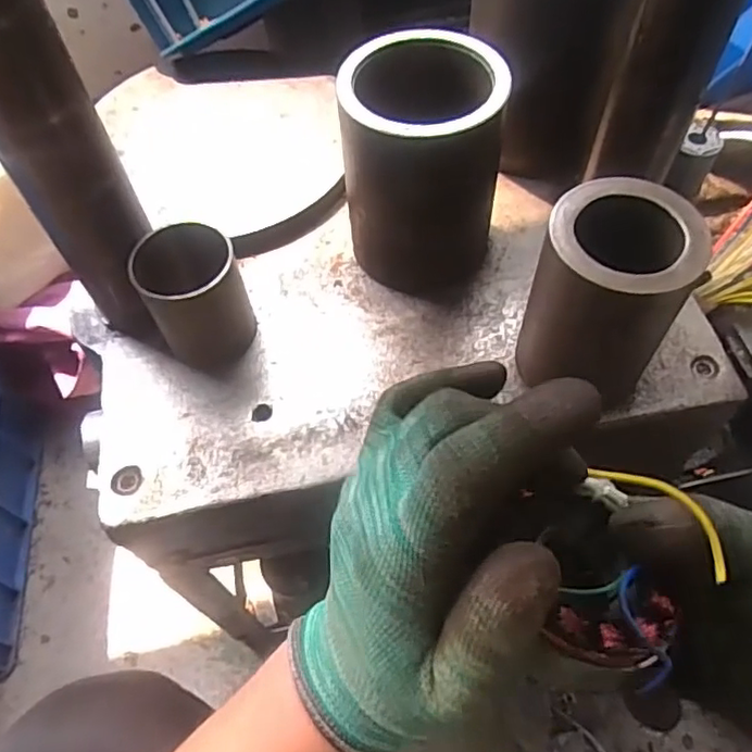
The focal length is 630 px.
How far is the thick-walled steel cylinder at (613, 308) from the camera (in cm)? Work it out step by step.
Opposite edges: (672, 190), (605, 410)
True size ≈ 14.7 cm
Apparent size = √((672 - 605)² + (410 - 190)²) = 230 px
Distance = focal length × true size / apparent size = 630 × 14.7 / 230 = 40.3 cm
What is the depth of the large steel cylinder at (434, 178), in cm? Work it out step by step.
Opposite edges: (432, 28), (393, 289)
True size ≈ 19.6 cm
Apparent size = √((432 - 393)² + (289 - 28)²) = 264 px
Distance = focal length × true size / apparent size = 630 × 19.6 / 264 = 46.8 cm
